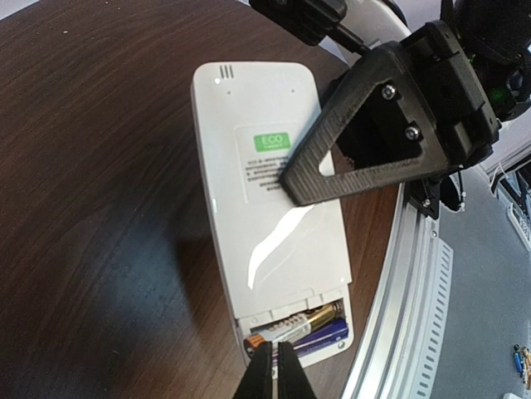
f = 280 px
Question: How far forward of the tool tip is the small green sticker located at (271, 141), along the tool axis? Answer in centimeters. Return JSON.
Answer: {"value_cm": 4.5}

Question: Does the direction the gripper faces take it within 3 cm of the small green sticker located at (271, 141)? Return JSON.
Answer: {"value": false}

